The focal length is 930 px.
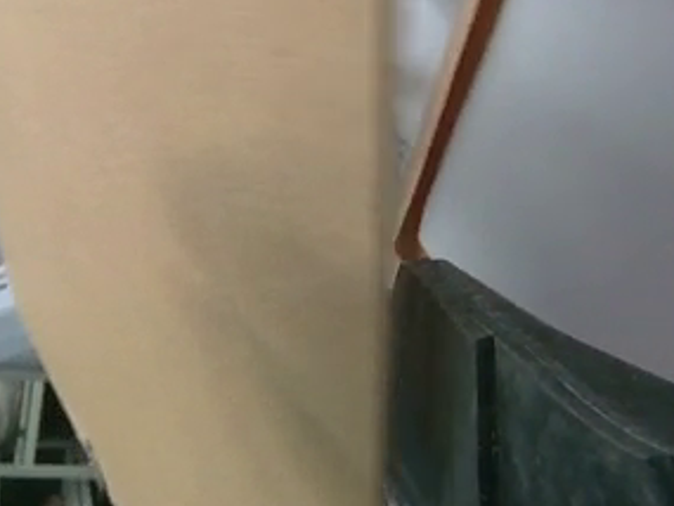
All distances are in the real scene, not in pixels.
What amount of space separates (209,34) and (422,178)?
1.241 ft

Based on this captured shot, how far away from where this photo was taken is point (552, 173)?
0.413 m

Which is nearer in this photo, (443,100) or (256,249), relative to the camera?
(256,249)

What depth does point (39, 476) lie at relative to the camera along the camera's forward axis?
9.589 ft

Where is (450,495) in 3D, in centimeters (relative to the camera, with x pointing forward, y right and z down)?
(12.3, 1.4, 3.0)

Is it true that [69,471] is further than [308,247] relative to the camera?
Yes

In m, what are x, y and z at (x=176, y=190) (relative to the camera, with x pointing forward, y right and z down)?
(0.170, -0.030, -0.012)

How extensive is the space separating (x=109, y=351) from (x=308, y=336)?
0.142 meters

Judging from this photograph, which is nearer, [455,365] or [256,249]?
[455,365]

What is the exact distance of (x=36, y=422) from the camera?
2845 millimetres

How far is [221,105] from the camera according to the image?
0.455 ft

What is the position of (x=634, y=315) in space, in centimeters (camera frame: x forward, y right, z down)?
(36.3, 10.8, 2.2)

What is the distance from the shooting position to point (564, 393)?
0.301ft

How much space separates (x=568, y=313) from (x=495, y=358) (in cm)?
30.4

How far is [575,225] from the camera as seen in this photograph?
39.7 centimetres

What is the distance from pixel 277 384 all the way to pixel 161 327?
6.0 cm

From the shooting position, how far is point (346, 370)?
132mm

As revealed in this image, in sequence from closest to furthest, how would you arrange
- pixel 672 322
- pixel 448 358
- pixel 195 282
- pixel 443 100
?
pixel 448 358, pixel 195 282, pixel 672 322, pixel 443 100

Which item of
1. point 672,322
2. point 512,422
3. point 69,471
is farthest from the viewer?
point 69,471

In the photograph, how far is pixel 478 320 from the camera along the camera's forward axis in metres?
0.114

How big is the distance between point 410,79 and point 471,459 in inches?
17.49

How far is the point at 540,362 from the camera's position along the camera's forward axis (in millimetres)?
100

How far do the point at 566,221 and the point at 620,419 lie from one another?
0.325m
